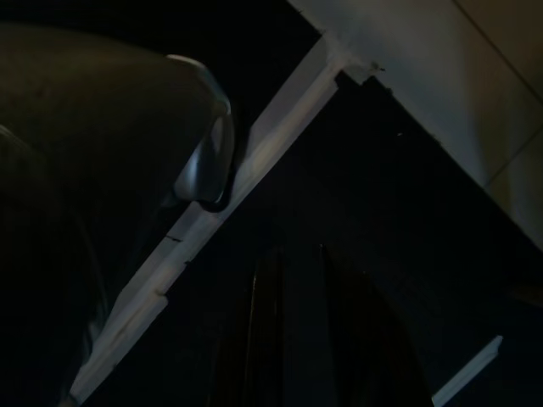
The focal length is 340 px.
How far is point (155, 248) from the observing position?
625 millimetres

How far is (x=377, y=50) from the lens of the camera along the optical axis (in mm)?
578

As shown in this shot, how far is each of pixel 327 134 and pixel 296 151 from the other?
2.41 inches

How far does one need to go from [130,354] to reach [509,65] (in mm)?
890

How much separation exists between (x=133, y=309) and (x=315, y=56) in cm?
56.5

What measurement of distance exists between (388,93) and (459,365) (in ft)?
1.876

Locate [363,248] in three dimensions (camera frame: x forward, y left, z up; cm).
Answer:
(64.6, -17.6, -9.3)

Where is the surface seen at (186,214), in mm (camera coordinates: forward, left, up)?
(616, 151, -28)

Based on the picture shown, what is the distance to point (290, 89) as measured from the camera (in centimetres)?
58.4

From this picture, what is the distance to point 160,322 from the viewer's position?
25.87 inches

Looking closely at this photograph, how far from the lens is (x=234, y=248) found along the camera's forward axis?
2.082ft

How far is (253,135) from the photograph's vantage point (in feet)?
1.959

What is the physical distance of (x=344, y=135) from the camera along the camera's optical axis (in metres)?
0.604

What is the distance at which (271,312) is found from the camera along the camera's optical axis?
76 millimetres

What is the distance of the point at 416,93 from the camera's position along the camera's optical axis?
0.599m

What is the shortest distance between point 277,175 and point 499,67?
0.439 meters

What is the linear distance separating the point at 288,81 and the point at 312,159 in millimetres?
139

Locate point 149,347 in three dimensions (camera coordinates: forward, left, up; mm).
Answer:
(670, 236, -290)
